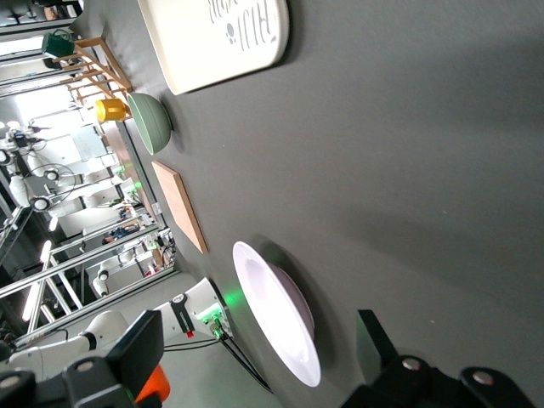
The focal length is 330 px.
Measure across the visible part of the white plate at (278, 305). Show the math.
True size ≈ 19.6 cm
Edge pixels: (244, 243), (319, 381)
Size in the image = √((319 − 244)² + (381 − 243)²) = 157 px
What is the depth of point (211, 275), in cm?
106.4
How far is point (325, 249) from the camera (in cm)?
32.7
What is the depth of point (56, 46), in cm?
103.0
